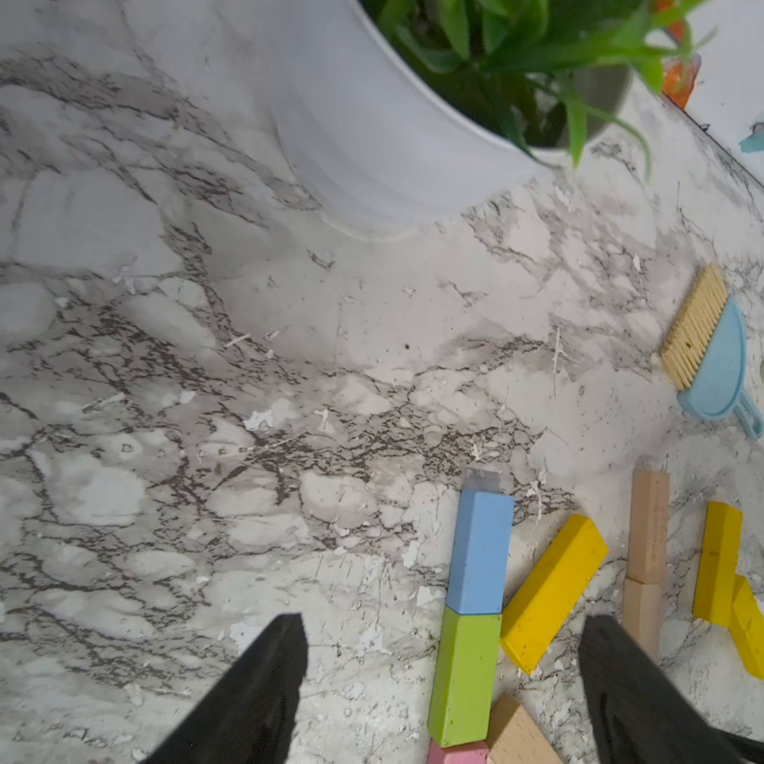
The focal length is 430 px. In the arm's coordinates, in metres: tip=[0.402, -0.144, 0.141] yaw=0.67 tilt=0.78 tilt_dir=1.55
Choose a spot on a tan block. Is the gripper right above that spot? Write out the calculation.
Tan block: pixel (648, 500)
Going straight down, the gripper lands at: (298, 530)
Gap right in the picture ≈ 0.246 m
Gap up in the picture ≈ -0.002 m
Picture right, in the arm's axes = (cos(yaw), sin(yaw)) = (cos(0.67), sin(0.67)) = (0.784, 0.621)
Picture up, in the arm's axes = (-sin(yaw), cos(yaw)) = (-0.621, 0.784)
Move = gap right × picture right + gap up × picture up = 0.246 × (0.784, 0.621) + (-0.002) × (-0.621, 0.784) = (0.194, 0.151) m
Goal = tip + move = (0.402, -0.144) + (0.194, 0.151) = (0.596, 0.007) m
Distance to move = √(0.194² + 0.151²) = 0.246 m
Lined up (within 0.02 m)? 0.246 ≥ 0.02, so no
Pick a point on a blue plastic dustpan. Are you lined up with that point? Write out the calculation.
Blue plastic dustpan: pixel (712, 396)
Going straight down, the gripper lands at: (298, 530)
Gap right in the picture ≈ 0.354 m
Gap up in the picture ≈ 0.075 m
Picture right, in the arm's axes = (cos(yaw), sin(yaw)) = (cos(0.67), sin(0.67)) = (0.784, 0.621)
Picture up, in the arm's axes = (-sin(yaw), cos(yaw)) = (-0.621, 0.784)
Move = gap right × picture right + gap up × picture up = 0.354 × (0.784, 0.621) + 0.075 × (-0.621, 0.784) = (0.231, 0.279) m
Goal = tip + move = (0.402, -0.144) + (0.231, 0.279) = (0.633, 0.135) m
Distance to move = √(0.231² + 0.279²) = 0.362 m
Lined up (within 0.02 m)? 0.362 ≥ 0.02, so no
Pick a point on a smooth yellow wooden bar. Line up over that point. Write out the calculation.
Smooth yellow wooden bar: pixel (542, 603)
Going straight down, the gripper lands at: (298, 530)
Gap right in the picture ≈ 0.138 m
Gap up in the picture ≈ -0.051 m
Picture right, in the arm's axes = (cos(yaw), sin(yaw)) = (cos(0.67), sin(0.67)) = (0.784, 0.621)
Picture up, in the arm's axes = (-sin(yaw), cos(yaw)) = (-0.621, 0.784)
Move = gap right × picture right + gap up × picture up = 0.138 × (0.784, 0.621) + (-0.051) × (-0.621, 0.784) = (0.140, 0.046) m
Goal = tip + move = (0.402, -0.144) + (0.140, 0.046) = (0.542, -0.098) m
Distance to move = √(0.140² + 0.046²) = 0.147 m
Lined up before moving (within 0.02 m)? 0.147 ≥ 0.02, so no
